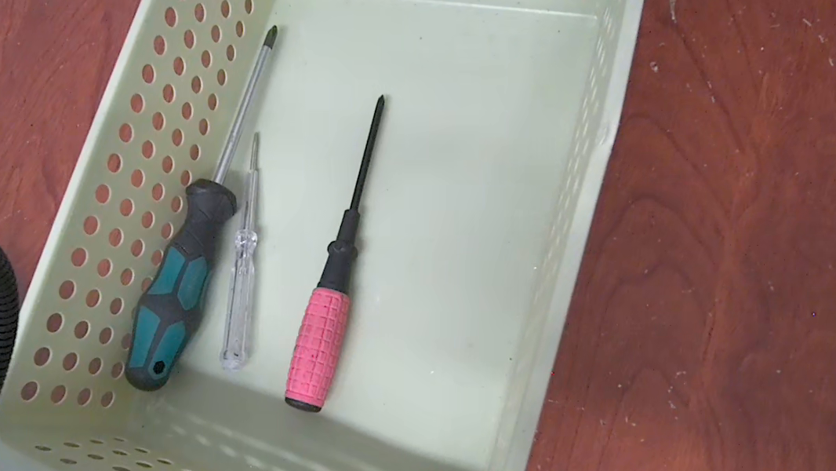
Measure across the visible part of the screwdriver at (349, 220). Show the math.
True size: about 16.1 cm
Opposite edges: (302, 410), (381, 96)
Apparent size = sqrt((381 - 302)^2 + (410 - 96)^2) = 324 px
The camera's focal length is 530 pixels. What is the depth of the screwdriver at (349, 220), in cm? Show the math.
Distance from the camera = focal length * true size / apparent size = 530 * 16.1 / 324 = 26.3 cm
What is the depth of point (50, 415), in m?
0.247
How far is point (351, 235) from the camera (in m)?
0.272
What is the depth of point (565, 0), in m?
0.269
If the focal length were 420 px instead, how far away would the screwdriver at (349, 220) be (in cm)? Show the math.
Distance from the camera = focal length * true size / apparent size = 420 * 16.1 / 324 = 20.9 cm
